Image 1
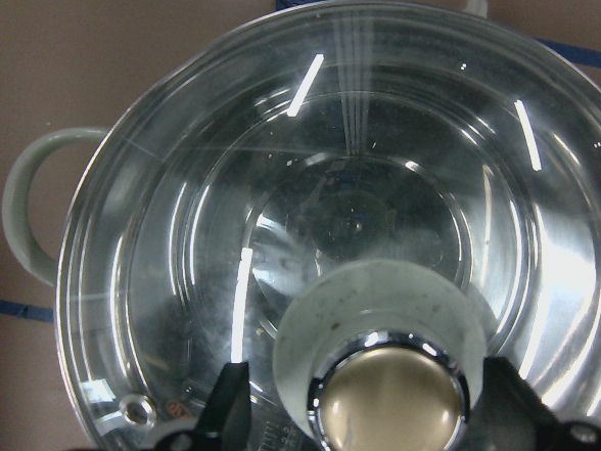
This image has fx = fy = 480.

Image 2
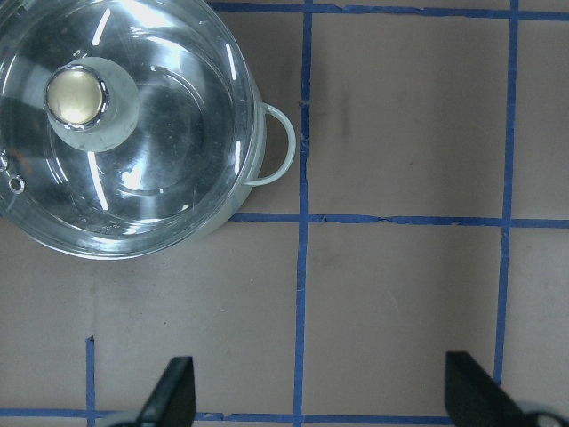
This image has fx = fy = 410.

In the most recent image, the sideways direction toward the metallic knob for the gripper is left.
